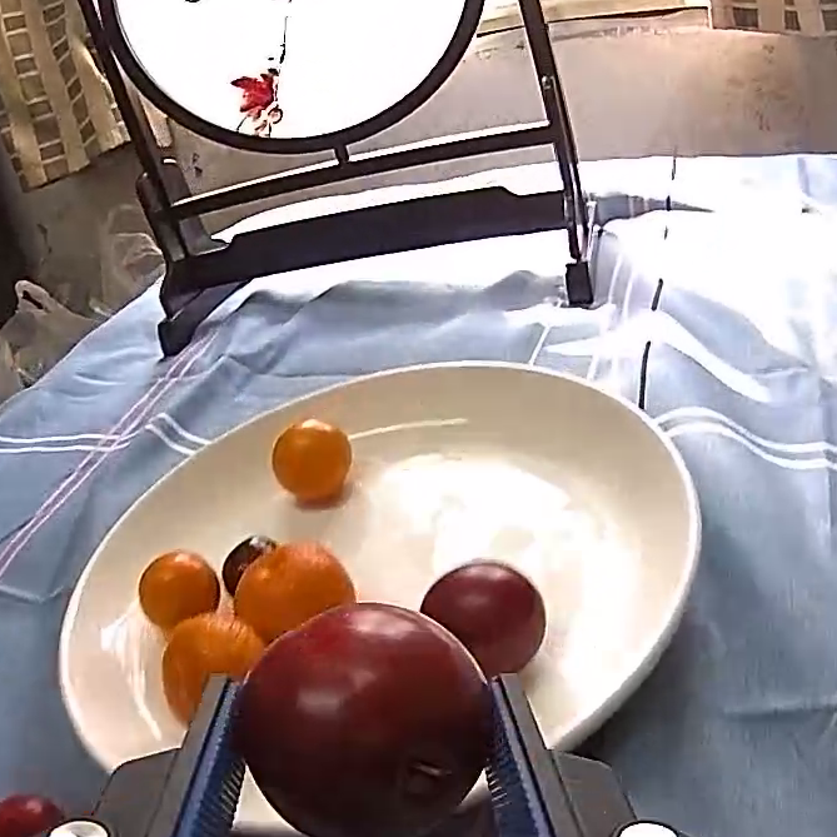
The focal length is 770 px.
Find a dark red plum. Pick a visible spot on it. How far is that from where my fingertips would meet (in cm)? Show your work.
Where the fingertips would meet: at (373, 714), depth: about 12.9 cm
Dark red plum: at (369, 727), depth: about 10.4 cm
Forward = object depth - fingertip depth = 10.4 - 12.9 = -2.5 cm
Right of the fingertips: about -0.1 cm
Down from the fingertips: about -0.5 cm
Straight-line distance = sqrt(forward^2 + right^2 + down^2) = sqrt((-2.5)^2 + (-0.1)^2 + (-0.5)^2) = 2.6 cm
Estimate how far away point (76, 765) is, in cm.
28.2
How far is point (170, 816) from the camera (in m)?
0.084
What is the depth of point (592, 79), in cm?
104.6
